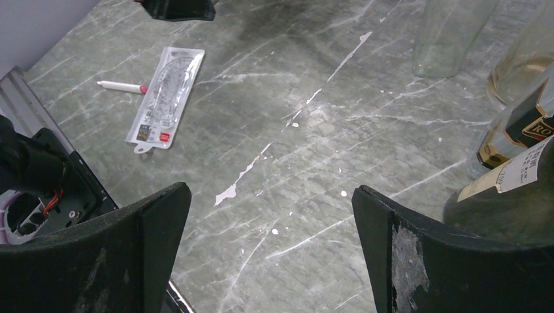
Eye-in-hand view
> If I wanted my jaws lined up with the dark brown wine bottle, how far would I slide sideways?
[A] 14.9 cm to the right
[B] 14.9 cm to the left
A
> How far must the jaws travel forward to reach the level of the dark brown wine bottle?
1.0 cm
